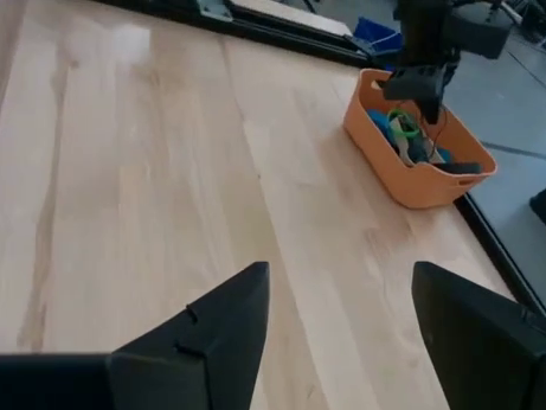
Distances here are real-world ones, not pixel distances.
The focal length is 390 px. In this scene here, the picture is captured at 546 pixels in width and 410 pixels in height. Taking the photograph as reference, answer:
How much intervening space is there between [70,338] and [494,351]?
264mm

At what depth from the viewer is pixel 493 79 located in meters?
3.96

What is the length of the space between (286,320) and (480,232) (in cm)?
32.6

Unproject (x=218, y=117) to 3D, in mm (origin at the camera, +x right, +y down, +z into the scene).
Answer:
(-63, -102, 460)

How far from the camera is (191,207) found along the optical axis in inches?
14.22

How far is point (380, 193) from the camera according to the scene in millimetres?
483

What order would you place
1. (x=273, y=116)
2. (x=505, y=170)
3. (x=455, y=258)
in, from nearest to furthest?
(x=455, y=258) < (x=273, y=116) < (x=505, y=170)

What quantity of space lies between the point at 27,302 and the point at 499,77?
4.86m

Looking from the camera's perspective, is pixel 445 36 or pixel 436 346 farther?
pixel 445 36

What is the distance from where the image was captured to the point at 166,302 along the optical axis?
295 mm

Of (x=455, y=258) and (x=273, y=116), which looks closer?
(x=455, y=258)

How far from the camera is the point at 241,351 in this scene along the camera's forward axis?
0.08 m

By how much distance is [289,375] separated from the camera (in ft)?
0.95

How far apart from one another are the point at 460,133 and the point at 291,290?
0.36 m

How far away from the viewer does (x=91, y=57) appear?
1.470 ft

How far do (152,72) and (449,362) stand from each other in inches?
18.49

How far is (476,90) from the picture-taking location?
3524 millimetres

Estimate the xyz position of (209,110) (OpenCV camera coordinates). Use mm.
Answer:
(-75, -111, 464)

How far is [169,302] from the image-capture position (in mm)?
296

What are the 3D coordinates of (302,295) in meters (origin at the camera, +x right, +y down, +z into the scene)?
(0.027, 0.081, 0.342)

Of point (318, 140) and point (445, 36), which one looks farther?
point (318, 140)

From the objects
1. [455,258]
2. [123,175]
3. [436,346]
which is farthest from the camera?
[455,258]

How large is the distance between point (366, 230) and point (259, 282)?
1.159ft
